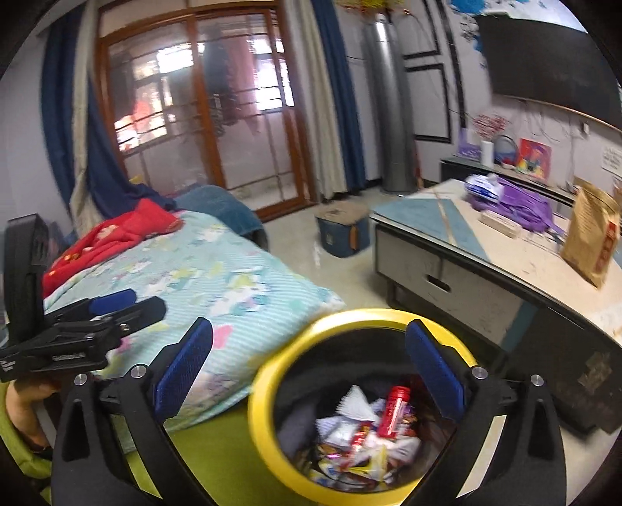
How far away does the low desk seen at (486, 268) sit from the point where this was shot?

497 millimeters

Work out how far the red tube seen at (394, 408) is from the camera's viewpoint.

330 millimeters

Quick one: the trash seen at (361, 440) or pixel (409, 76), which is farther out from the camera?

pixel (409, 76)

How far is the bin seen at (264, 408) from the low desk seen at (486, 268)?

595 millimeters

